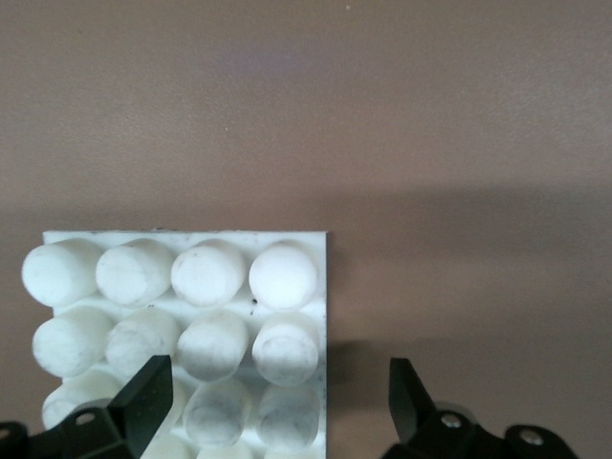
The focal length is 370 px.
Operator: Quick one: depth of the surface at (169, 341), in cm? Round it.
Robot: 16 cm
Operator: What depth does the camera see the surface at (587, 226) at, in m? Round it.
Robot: 0.15 m
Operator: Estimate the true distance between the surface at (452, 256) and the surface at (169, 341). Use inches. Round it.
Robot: 5 in
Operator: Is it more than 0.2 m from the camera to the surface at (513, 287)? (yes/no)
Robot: No
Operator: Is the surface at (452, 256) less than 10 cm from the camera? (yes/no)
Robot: No
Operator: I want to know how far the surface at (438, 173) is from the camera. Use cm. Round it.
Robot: 15 cm
